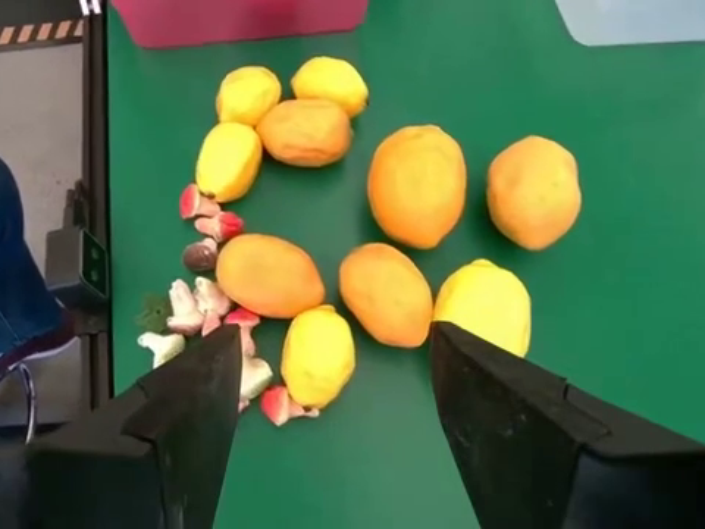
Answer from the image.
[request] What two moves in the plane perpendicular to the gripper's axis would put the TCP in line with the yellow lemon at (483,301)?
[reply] 0.118 metres right, 0.083 metres down.
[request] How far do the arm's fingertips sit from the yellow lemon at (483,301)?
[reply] 0.246 metres.
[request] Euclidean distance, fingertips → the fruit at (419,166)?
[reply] 0.275 metres.
